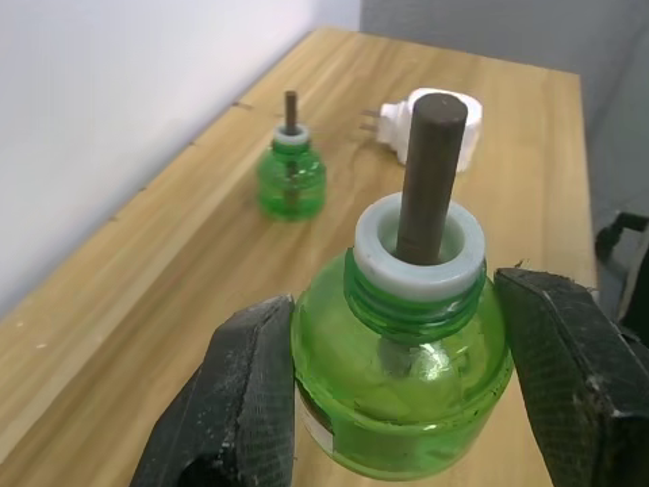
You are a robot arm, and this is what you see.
The vector from the bottle at (402,365) to the spot at pixel (515,307) has a length of 2.2 cm.
The spot at pixel (262,127) is more remote from the camera than the spot at pixel (515,307) by 31.5 cm.
The distance between the lens and the bottle at (402,365) is 8.8 cm.
The camera's distance to the spot at pixel (356,95) comes out to 46.4 cm.
In this photo, of the spot at pixel (60,395) and the spot at pixel (8,223), the more distant one is the spot at pixel (8,223).
The distance of the spot at pixel (391,62) from the spot at pixel (60,395) is about 43.3 cm.
From the lens, the spot at pixel (391,62) is about 53.4 cm away.
